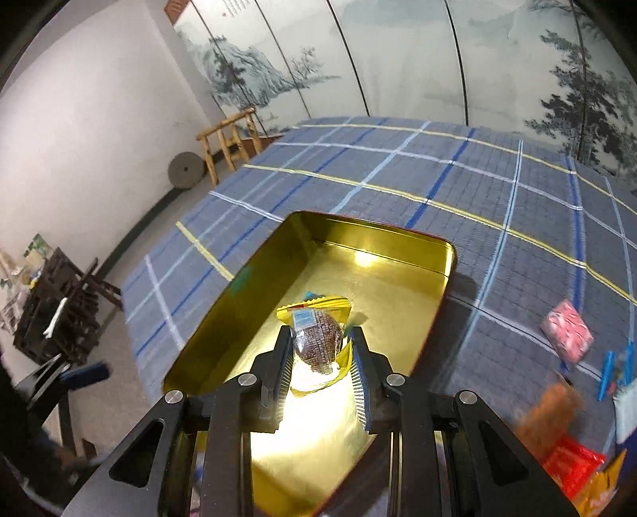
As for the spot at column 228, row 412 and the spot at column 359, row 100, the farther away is the spot at column 359, row 100.
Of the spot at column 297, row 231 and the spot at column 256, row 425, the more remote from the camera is the spot at column 297, row 231.
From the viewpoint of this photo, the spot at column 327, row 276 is 25.3 centimeters away.
